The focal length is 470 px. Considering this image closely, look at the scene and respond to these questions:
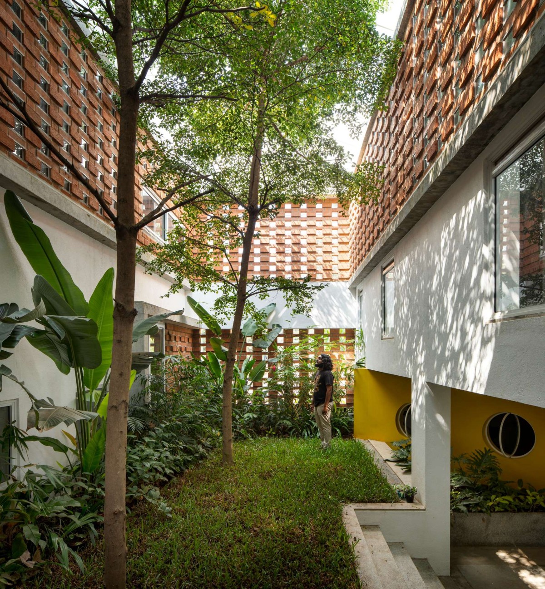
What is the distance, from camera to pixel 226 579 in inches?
139

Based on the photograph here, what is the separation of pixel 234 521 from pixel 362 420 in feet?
17.4

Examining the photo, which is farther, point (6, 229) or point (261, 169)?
point (261, 169)

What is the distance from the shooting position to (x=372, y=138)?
8398 mm

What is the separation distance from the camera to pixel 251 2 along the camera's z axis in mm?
3275

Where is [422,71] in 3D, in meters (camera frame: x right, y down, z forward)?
(1.58, -2.34, 4.98)

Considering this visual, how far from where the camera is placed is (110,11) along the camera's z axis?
2951 mm

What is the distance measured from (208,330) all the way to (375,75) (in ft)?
25.0

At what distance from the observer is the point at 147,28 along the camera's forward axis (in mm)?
4465

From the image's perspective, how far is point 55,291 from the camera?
4215 millimetres

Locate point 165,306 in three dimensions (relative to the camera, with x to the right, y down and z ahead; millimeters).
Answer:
(-2263, 246, 10047)

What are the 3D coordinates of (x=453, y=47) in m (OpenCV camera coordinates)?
(1.53, -2.09, 4.00)

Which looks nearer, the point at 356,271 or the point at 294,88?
the point at 294,88

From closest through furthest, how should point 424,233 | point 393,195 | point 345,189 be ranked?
point 424,233 → point 393,195 → point 345,189

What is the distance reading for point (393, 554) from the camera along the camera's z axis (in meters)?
5.21

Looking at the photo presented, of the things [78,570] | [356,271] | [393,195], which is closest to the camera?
[78,570]

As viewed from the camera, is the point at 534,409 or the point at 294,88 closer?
the point at 294,88

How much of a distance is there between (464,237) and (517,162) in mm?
975

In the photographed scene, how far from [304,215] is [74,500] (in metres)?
9.28

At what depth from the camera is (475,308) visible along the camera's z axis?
3842 millimetres

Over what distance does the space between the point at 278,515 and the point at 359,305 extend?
287 inches

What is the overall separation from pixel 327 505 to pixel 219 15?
5199 millimetres

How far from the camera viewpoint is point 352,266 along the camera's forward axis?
1125cm
